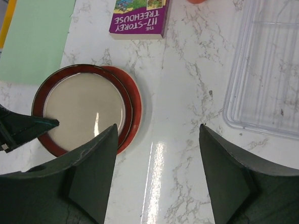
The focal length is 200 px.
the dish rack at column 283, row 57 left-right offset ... 23.2 centimeters to the right
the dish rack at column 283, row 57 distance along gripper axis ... 21.9 centimeters
